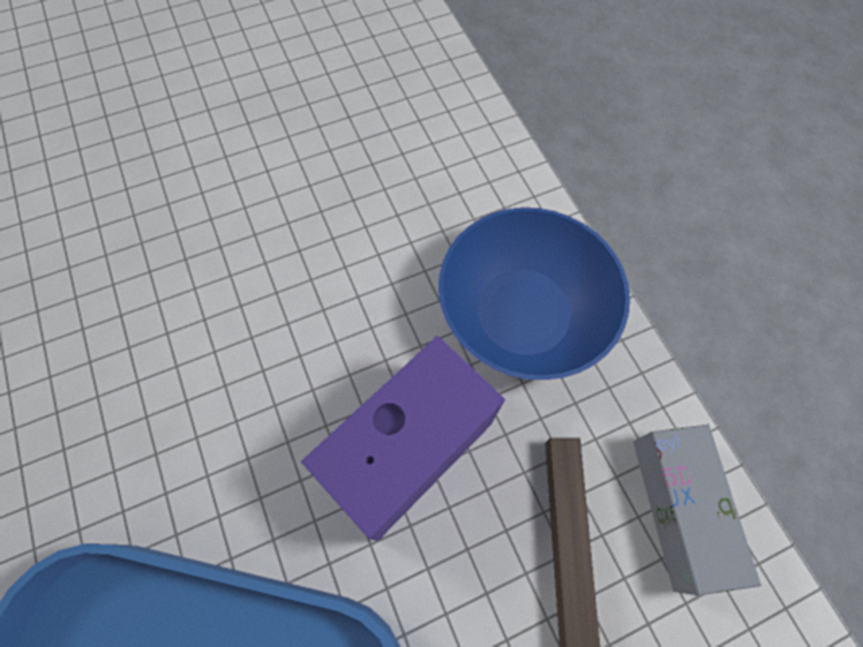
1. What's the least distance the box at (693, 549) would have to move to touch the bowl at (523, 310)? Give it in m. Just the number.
0.051
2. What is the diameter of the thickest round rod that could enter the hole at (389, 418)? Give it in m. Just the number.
0.018
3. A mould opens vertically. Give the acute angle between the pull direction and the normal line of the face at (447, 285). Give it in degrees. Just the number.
63
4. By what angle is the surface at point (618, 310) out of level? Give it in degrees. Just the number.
68
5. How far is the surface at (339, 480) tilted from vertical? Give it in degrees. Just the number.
90
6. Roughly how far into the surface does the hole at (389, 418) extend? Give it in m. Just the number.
0.009
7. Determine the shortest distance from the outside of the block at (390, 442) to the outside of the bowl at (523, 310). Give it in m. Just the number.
0.013
